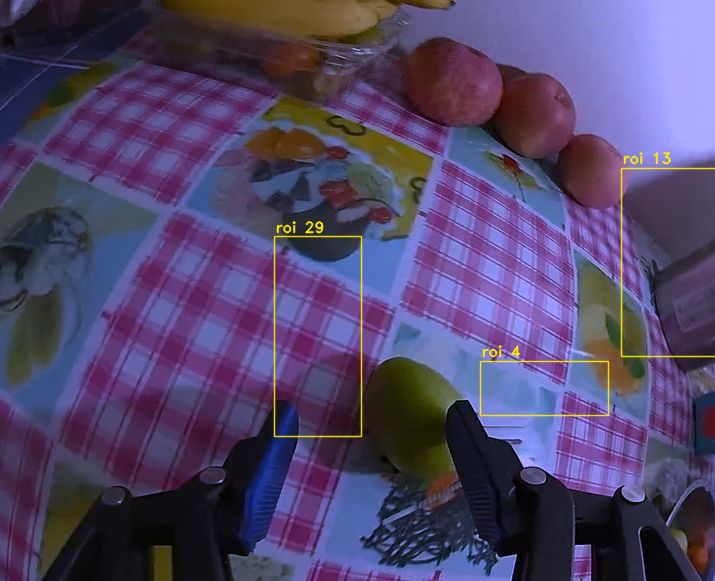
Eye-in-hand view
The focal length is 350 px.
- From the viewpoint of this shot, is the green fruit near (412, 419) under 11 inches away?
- Yes.
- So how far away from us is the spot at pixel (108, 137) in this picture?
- 6.3 inches.
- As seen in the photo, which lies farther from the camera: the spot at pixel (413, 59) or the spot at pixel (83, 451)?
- The spot at pixel (413, 59).
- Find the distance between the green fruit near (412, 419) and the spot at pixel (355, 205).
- 4.6 inches.
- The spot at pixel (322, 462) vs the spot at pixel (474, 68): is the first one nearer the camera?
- Yes.
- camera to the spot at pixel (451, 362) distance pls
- 6.8 inches.
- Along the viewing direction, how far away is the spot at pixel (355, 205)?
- 7.5 inches.
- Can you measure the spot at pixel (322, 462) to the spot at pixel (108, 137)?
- 8.6 inches.
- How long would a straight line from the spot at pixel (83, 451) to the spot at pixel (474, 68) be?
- 12.6 inches.
